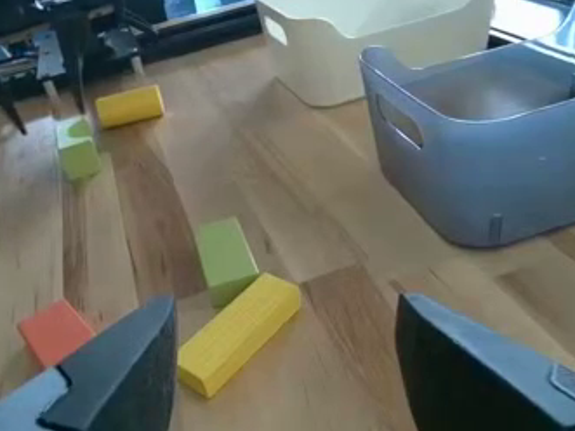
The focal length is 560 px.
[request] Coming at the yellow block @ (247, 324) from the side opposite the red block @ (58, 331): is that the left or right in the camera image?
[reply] right
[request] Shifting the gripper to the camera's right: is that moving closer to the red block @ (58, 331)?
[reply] no
